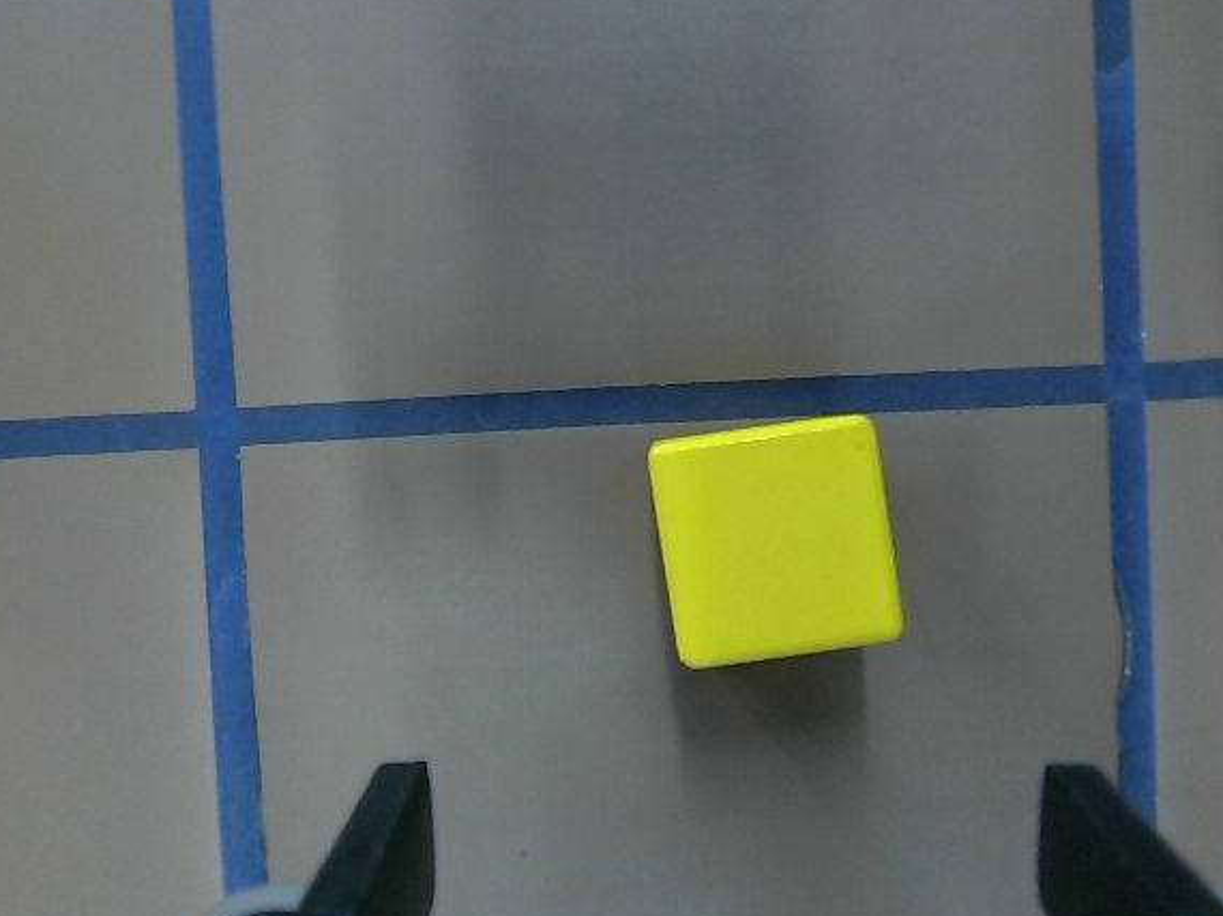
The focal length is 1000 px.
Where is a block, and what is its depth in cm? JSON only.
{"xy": [771, 513], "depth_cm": 21.9}
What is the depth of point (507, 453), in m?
0.27
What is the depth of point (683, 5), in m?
0.26
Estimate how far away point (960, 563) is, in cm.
27.0
